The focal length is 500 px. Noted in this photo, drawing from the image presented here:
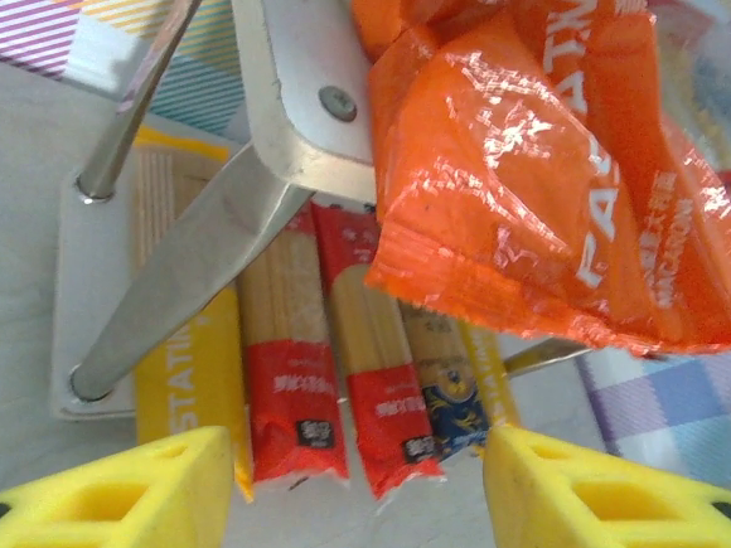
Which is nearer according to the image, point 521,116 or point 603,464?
point 603,464

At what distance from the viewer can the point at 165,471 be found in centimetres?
7.1

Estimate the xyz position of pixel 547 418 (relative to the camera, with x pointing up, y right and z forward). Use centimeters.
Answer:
(-21.6, 27.1, 74.4)

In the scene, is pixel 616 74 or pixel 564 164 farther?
pixel 616 74

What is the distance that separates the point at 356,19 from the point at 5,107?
16.98 inches

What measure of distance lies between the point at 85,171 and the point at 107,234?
0.051 m

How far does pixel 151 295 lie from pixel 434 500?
43.6cm

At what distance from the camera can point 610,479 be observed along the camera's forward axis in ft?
0.232

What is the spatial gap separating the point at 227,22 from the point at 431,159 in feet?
1.479

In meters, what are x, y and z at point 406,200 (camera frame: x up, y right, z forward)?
(0.015, 0.008, 0.098)

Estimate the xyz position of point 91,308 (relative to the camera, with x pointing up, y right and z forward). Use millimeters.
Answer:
(-24, -195, 346)

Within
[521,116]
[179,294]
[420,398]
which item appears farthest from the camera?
[420,398]

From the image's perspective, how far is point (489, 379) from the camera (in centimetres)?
53.9

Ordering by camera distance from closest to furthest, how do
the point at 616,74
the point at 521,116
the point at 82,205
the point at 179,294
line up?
the point at 521,116, the point at 616,74, the point at 179,294, the point at 82,205

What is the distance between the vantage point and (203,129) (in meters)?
0.578

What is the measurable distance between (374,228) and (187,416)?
11.44 inches

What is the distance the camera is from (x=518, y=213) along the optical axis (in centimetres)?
11.8

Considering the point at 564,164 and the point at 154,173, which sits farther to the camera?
the point at 154,173

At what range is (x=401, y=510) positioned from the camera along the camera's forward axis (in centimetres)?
51.0

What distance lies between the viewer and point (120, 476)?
7.0cm

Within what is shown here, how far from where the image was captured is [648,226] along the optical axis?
0.519ft

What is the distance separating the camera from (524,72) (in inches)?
5.46

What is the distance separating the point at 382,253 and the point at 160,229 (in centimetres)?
33.2
